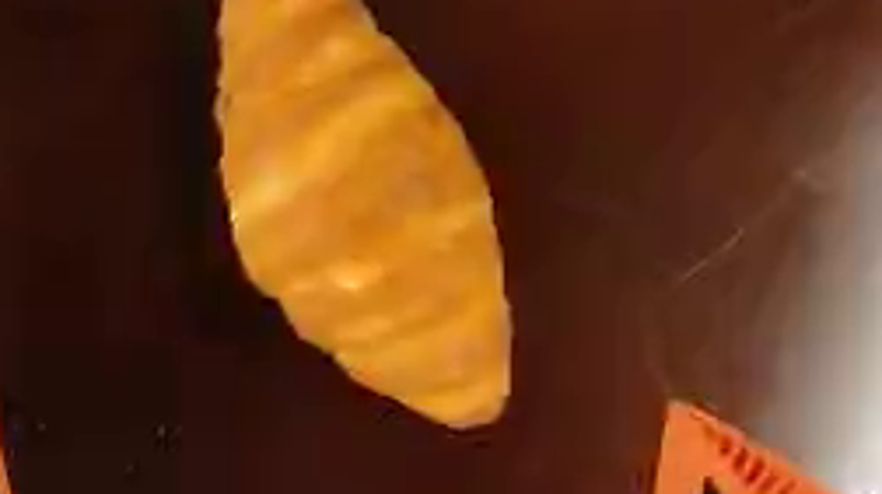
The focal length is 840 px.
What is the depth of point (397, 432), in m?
0.26
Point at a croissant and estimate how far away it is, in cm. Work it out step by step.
Position in the image: (348, 169)
Edges: (227, 210), (475, 165)
Apparent size = sqrt((475 - 227)^2 + (210 - 165)^2) = 252 px
Actual size ≈ 6.5 cm
Depth = focal length * actual size / apparent size = 840 * 6.5 / 252 = 21.7 cm
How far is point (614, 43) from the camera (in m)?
0.24
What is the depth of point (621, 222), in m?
0.25
